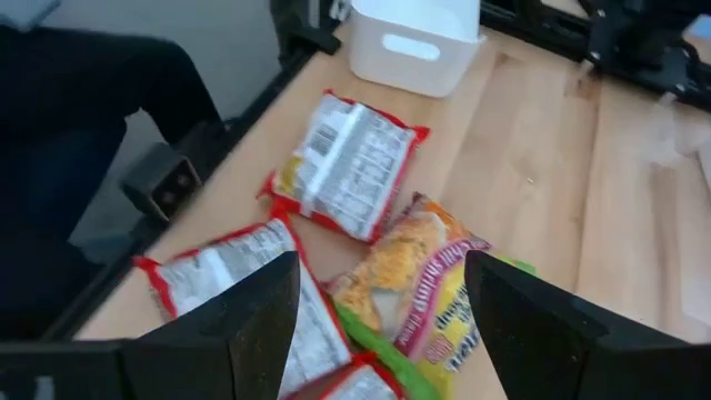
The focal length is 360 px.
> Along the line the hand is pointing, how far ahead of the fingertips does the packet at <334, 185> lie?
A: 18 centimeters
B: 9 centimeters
A
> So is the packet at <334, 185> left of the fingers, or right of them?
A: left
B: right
A
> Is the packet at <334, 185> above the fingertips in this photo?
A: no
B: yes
B
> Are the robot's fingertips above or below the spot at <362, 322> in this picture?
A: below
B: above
B
